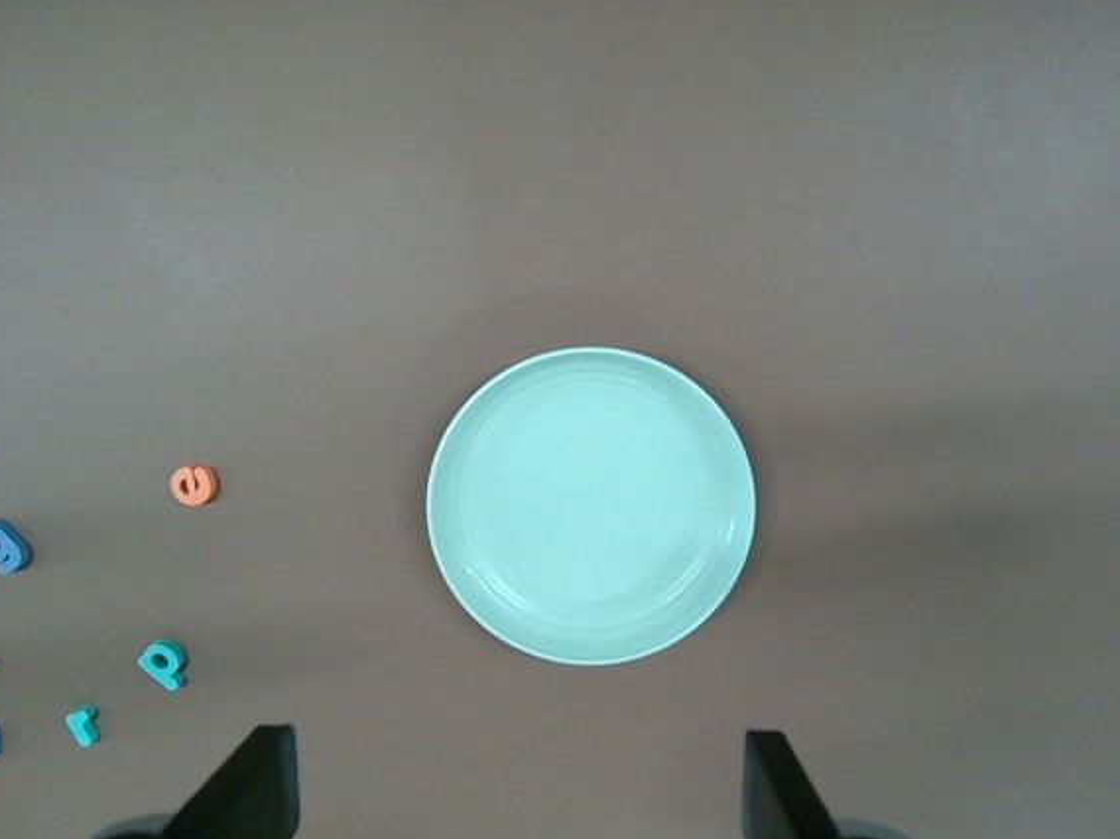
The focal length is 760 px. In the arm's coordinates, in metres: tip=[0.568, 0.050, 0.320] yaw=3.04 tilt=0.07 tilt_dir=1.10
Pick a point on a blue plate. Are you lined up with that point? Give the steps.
Blue plate: pixel (593, 497)
Going straight down, the gripper lands at: (568, 472)
Offset right in the picture ~ 0.016 m
Offset up in the picture ~ -0.015 m
Picture right, in the arm's axes = (cos(yaw), sin(yaw)) = (cos(3.04), sin(3.04)) = (-0.995, 0.101)
Picture up, in the arm's axes = (-sin(yaw), cos(yaw)) = (-0.101, -0.995)
Move = offset right * picture right + offset up * picture up = 0.016 * (-0.995, 0.101) + (-0.015) * (-0.101, -0.995) = (-0.014, 0.017) m
Target = tip + move = (0.568, 0.050) + (-0.014, 0.017) = (0.554, 0.067) m
Length of the move = sqrt((-0.014)**2 + 0.017**2) = 0.022 m
Lined up (within 0.02 m)? 0.022 >= 0.02, so no
